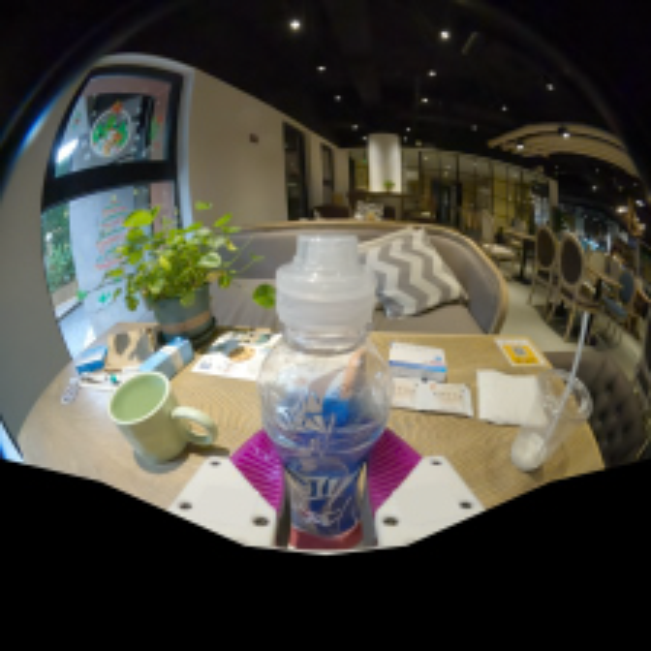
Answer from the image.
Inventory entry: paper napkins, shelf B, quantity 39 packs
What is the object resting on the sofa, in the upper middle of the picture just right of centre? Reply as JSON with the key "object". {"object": "cushion"}
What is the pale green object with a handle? A mug
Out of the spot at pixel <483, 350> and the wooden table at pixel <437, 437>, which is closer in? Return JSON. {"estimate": "wooden table at pixel <437, 437>"}
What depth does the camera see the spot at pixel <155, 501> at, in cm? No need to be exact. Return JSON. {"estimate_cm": 18}
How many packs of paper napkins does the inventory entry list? 39 packs
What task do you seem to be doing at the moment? Gripping a clear plastic bottle
